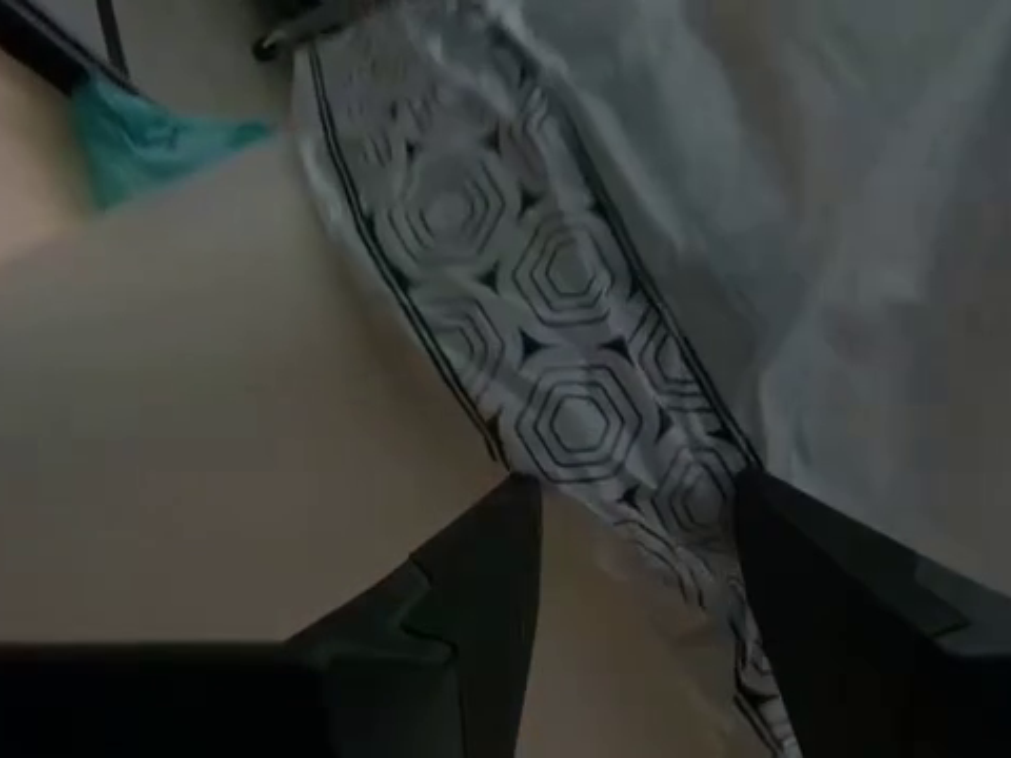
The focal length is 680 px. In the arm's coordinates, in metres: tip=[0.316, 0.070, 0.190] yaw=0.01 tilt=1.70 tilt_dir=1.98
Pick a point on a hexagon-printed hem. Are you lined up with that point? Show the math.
Hexagon-printed hem: at (578, 401)
Spot straight below the gripper: (644, 504)
Gap right in the picture ≈ -0.019 m
Gap up in the picture ≈ -0.002 m
Picture right, in the arm's axes = (cos(yaw), sin(yaw)) = (cos(0.01), sin(0.01)) = (1.000, 0.010)
Picture up, in the arm's axes = (-sin(yaw), cos(yaw)) = (-0.010, 1.000)
Move = gap right · picture right + gap up · picture up = -0.019 · (1.000, 0.010) + (-0.002) · (-0.010, 1.000) = (-0.019, -0.002) m
Target = tip + move = (0.316, 0.070) + (-0.019, -0.002) = (0.297, 0.068) m
Length of the move = √((-0.019)² + (-0.002)²) = 0.019 m
Lined up (within 0.02 m)? 0.019 < 0.02, so yes
